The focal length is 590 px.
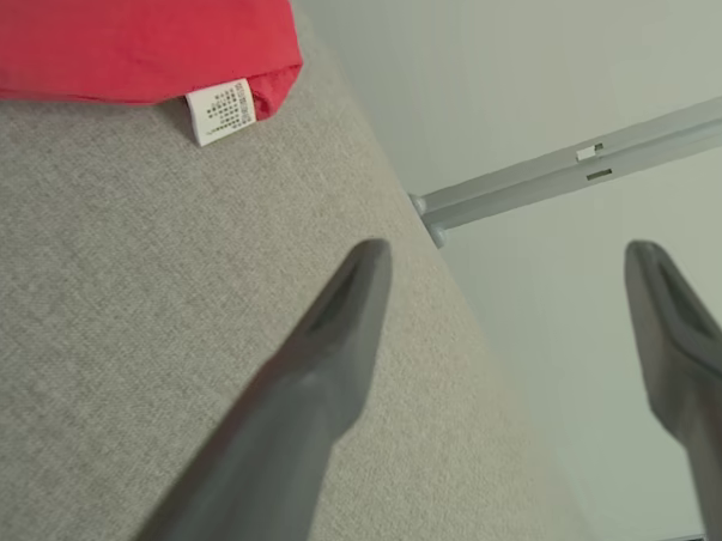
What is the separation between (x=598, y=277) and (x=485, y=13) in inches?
14.95

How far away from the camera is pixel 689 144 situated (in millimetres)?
593

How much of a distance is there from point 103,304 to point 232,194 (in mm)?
80

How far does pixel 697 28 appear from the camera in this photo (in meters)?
0.523

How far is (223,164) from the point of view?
260 mm

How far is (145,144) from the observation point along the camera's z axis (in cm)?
22.7

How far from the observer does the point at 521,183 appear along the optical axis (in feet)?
2.268

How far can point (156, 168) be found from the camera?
0.745 feet

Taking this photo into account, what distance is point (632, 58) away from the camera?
0.563 m

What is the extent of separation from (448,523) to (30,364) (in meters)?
0.248

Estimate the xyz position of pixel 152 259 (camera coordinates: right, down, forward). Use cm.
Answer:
(-6.8, -0.4, 21.6)

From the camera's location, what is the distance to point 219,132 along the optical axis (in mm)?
253

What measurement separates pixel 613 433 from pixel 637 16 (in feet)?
2.286

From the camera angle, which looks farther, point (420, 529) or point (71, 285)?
point (420, 529)

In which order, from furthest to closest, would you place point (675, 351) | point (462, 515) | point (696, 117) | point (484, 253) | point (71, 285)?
1. point (484, 253)
2. point (696, 117)
3. point (462, 515)
4. point (71, 285)
5. point (675, 351)

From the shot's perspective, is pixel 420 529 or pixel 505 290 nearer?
pixel 420 529

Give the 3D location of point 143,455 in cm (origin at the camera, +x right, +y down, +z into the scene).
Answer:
(-6.3, 5.5, 19.4)

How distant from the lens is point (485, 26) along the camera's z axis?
594mm

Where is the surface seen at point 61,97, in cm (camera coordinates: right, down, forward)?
(-8.5, -5.0, 18.5)

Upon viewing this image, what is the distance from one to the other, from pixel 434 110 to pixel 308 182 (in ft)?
1.301

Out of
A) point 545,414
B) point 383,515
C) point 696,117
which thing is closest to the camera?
point 383,515

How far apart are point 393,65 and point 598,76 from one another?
0.749ft
